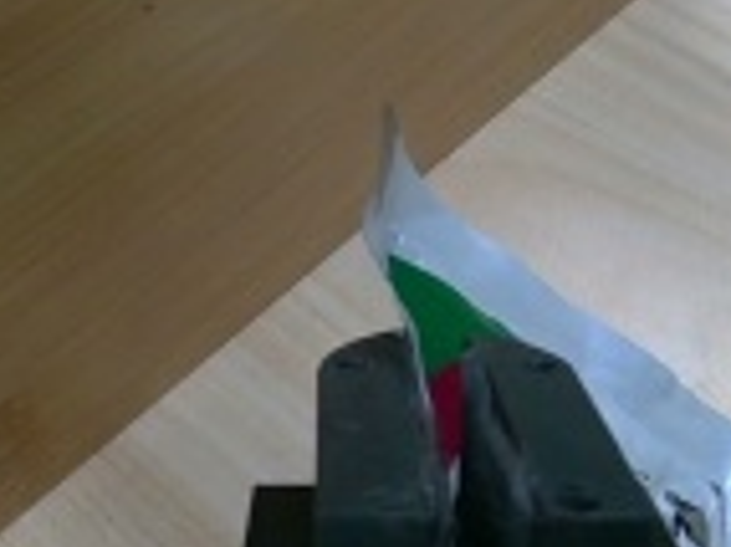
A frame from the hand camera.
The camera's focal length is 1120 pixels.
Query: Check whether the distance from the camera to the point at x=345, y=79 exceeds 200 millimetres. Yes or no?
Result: no
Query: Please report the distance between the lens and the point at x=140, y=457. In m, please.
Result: ~0.146 metres
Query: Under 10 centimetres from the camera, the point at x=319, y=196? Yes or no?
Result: no
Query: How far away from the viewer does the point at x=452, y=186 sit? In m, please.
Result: ~0.173 metres
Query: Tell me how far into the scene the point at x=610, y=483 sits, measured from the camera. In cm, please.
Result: ~7.6 centimetres
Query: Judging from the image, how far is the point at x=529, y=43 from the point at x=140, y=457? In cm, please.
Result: ~8.7 centimetres
